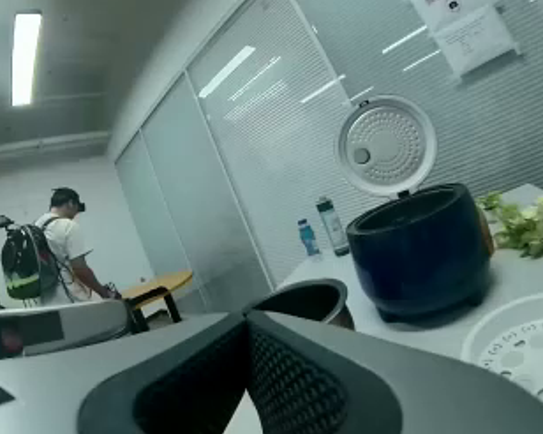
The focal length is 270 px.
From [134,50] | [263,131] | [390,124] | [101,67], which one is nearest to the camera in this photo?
[390,124]

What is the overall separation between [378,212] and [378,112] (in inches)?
10.50

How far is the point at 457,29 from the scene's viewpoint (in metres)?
0.89

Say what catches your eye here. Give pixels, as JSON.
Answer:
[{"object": "person", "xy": [53, 254]}]

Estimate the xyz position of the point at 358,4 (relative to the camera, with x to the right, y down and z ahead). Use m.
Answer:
(0.479, -1.075, 1.092)

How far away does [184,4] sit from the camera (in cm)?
173.9

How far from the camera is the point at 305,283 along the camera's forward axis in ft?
1.91

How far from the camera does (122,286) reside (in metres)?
3.21

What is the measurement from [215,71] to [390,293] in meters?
1.92

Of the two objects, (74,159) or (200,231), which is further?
(74,159)

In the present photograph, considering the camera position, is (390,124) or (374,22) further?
(374,22)

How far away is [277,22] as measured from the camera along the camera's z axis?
4.526 ft

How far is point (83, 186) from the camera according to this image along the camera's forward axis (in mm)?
3132

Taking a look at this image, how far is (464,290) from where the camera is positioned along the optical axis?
0.43m

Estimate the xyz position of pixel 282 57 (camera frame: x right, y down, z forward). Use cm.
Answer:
(8.5, -96.9, 144.8)

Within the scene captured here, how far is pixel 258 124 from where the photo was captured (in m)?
1.72

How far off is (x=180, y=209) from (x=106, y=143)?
1918 millimetres

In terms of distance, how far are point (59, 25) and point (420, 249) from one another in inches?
135.67
